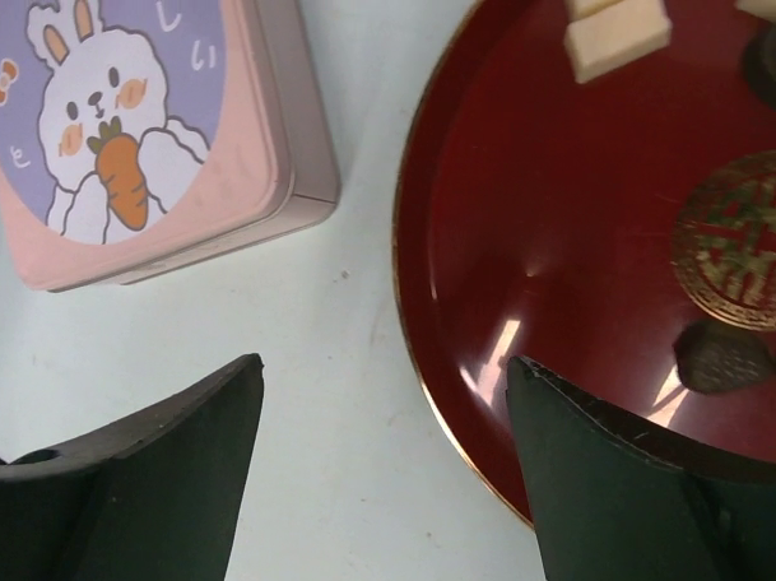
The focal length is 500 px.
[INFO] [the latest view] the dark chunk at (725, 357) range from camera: 188 millimeters
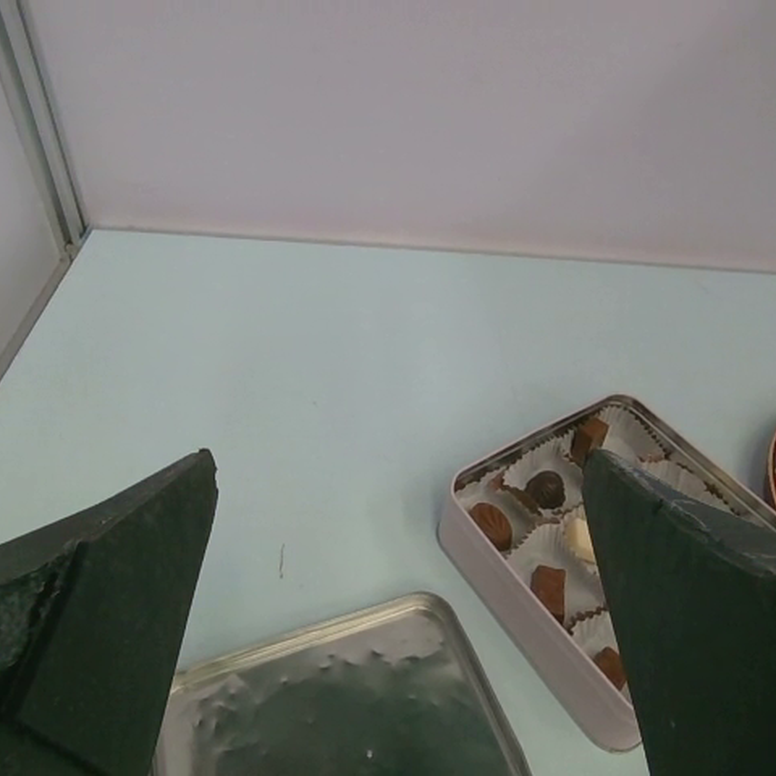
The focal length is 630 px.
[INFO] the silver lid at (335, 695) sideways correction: Left: 38 millimeters
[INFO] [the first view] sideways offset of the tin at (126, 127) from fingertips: Left: 122 millimeters
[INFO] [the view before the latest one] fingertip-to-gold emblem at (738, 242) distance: 154 millimeters
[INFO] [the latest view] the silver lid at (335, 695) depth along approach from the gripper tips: 13 millimeters
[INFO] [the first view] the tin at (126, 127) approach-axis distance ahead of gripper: 133 millimeters
